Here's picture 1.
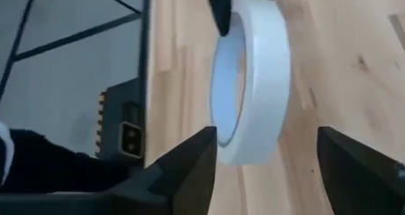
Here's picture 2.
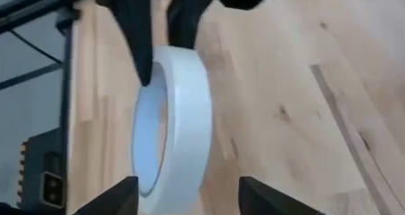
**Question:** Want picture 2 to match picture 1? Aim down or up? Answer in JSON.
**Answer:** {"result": "down"}

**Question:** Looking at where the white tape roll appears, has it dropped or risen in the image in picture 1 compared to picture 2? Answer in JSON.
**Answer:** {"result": "risen"}

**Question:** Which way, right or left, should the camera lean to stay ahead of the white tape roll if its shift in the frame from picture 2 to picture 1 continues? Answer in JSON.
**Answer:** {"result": "right"}

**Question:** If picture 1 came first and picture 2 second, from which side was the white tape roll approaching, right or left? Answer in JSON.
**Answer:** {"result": "right"}

